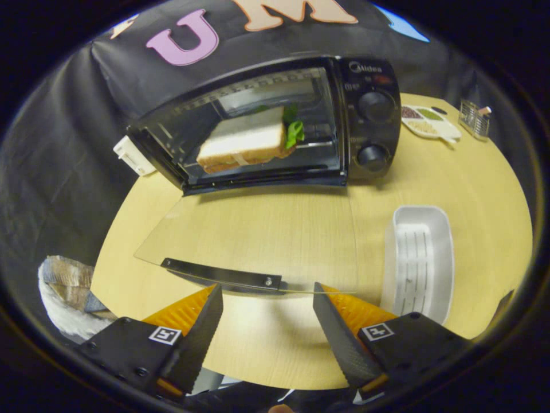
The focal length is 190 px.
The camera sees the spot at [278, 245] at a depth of 0.243 m.
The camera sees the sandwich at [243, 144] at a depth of 0.224 m.
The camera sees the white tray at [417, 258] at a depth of 0.169 m.
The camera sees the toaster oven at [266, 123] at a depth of 0.234 m.
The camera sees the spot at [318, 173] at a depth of 0.252 m.
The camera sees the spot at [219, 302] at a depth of 0.126 m.
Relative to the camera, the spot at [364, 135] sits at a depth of 0.170 m.
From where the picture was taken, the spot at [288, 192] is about 0.283 m away.
